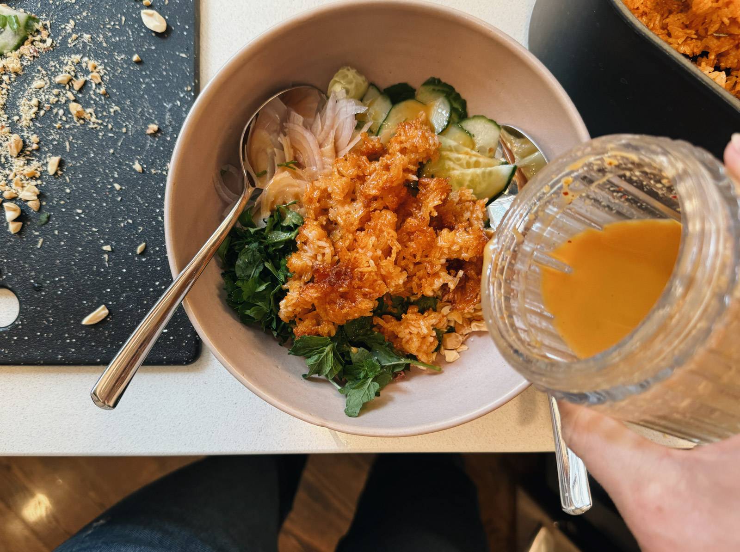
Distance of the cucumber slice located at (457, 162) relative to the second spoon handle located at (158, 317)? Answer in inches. About 8.0in apart.
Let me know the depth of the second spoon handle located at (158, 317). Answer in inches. Roughly 14.1in from the viewpoint.
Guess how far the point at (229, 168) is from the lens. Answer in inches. 15.8in from the camera.
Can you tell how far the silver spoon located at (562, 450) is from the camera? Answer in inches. The camera is 15.1in from the silver spoon located at (562, 450).
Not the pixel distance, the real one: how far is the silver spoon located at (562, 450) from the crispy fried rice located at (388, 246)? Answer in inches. About 6.4in apart.
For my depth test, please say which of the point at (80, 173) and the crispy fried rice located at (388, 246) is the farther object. Farther: the point at (80, 173)
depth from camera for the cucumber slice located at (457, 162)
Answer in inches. Depth: 15.8in.
